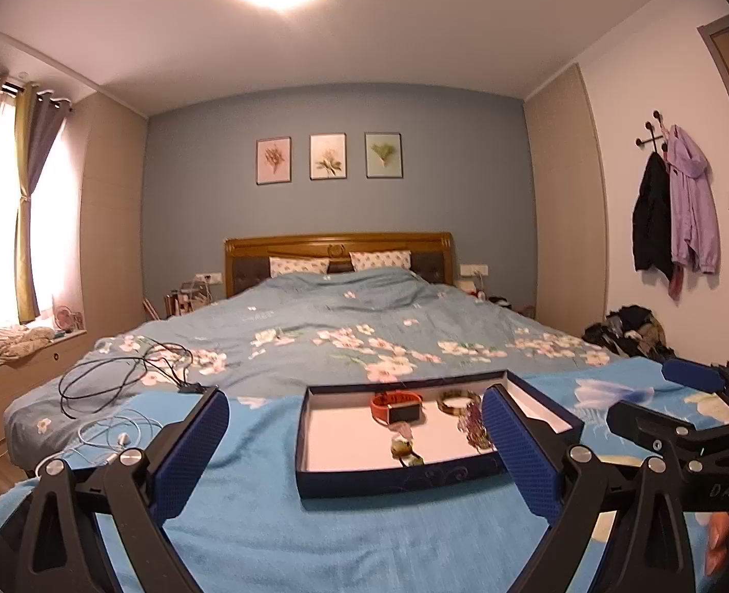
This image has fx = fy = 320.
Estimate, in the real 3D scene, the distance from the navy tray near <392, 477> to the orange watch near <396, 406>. around 125 millimetres
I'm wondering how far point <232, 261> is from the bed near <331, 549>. around 2464 millimetres
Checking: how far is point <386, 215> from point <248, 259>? around 1139 millimetres
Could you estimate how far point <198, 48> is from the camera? around 1443 millimetres
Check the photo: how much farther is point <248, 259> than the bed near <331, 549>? around 2174 millimetres
